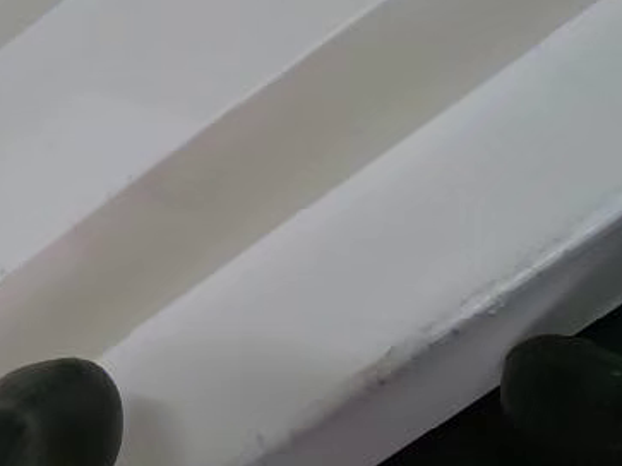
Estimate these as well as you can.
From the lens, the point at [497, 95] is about 12.9 cm away.
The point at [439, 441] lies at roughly 11.5 cm from the camera.
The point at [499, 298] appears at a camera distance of 9.0 cm.
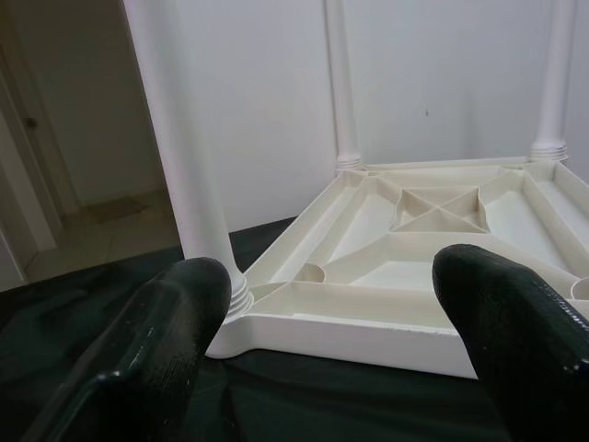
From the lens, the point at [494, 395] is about 7.8 cm away.
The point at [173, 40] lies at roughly 23.4 cm from the camera.
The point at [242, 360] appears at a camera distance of 31.8 cm.
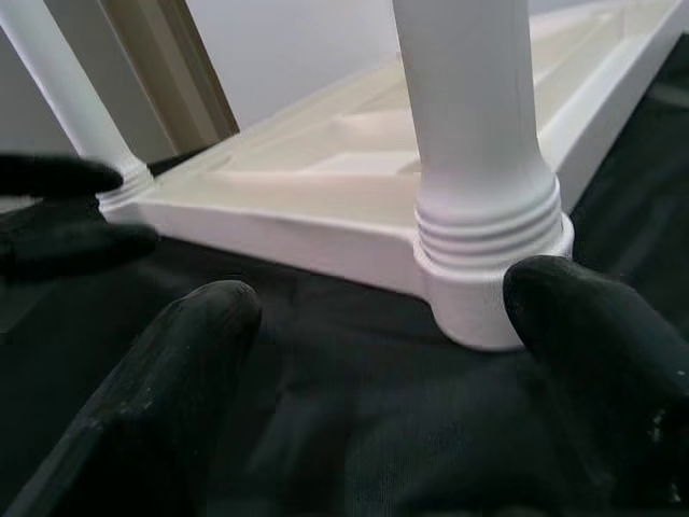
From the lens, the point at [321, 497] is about 13.5 cm away.
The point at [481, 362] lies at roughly 15.0 cm from the camera.
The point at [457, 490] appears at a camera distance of 12.0 cm.
